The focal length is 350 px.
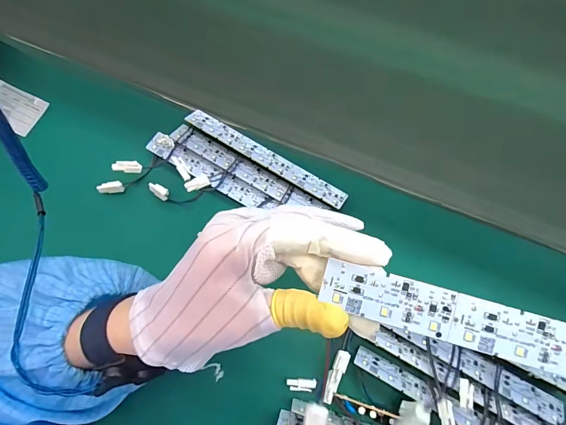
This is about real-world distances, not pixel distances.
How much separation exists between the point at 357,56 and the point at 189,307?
0.482 meters

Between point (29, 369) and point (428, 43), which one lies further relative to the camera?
point (428, 43)

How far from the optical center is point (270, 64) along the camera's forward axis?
1.669ft

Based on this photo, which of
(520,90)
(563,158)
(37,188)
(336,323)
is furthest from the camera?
(520,90)

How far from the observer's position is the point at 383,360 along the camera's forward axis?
312mm

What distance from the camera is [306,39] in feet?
1.702

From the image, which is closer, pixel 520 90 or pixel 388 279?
pixel 388 279

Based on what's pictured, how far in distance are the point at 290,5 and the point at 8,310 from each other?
1.637 feet

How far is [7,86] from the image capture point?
42.1 centimetres

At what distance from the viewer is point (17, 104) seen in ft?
1.357

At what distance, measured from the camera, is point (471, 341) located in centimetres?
16.4

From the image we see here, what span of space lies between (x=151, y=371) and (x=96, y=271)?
8.1 centimetres

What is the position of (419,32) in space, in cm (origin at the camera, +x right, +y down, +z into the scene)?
(20.3, -26.7, 51.5)

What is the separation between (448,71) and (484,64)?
0.150 ft

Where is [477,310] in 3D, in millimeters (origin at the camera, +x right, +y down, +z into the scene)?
(93, 47, 165)

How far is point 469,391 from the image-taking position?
279 mm

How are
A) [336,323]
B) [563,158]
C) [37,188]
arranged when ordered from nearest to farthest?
[336,323] < [37,188] < [563,158]

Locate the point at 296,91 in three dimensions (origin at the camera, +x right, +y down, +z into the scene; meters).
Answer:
(0.021, -0.184, 0.528)

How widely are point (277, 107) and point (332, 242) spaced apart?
40.1cm

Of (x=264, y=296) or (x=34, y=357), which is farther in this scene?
(x=34, y=357)

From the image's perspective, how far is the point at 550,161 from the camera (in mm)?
417

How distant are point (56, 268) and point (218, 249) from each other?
0.512 feet

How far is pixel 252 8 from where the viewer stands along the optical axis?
48.8 centimetres
